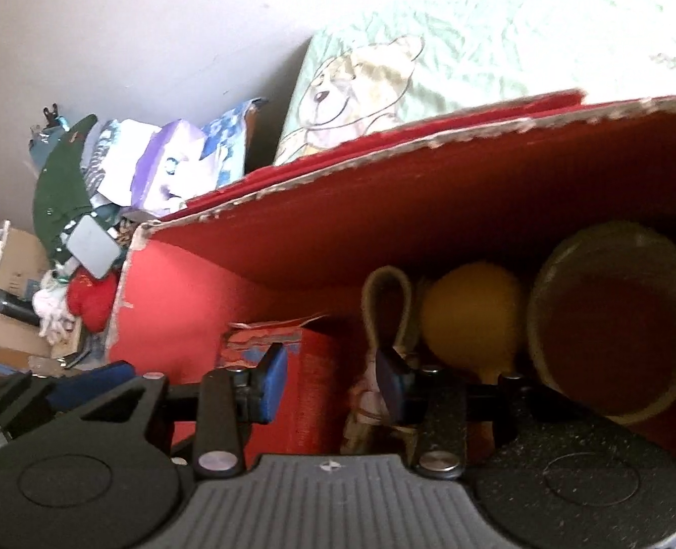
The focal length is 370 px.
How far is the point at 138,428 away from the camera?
61 mm

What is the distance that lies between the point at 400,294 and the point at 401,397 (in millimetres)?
107

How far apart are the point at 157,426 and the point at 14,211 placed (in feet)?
4.425

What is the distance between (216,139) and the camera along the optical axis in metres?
0.471

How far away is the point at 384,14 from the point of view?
0.355 metres

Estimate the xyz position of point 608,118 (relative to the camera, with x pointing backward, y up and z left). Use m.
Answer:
(-0.076, 0.041, -0.073)

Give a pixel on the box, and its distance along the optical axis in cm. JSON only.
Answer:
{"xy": [211, 316], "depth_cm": 23.8}

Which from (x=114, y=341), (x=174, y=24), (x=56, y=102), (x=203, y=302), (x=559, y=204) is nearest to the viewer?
(x=559, y=204)

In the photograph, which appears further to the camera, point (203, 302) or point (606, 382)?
point (203, 302)

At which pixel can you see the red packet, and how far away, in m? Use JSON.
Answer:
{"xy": [317, 386], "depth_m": 0.202}

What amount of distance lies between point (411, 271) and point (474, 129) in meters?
0.112

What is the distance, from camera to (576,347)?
152mm

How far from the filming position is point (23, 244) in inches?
29.87

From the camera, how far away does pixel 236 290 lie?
25.6 cm

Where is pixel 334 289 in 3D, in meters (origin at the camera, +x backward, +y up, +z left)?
(-0.258, -0.011, 0.002)

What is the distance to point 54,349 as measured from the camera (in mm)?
585

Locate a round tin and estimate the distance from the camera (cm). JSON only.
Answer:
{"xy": [615, 321], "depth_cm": 14.2}

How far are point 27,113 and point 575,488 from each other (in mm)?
949

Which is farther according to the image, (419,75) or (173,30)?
(173,30)

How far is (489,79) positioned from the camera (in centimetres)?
25.2
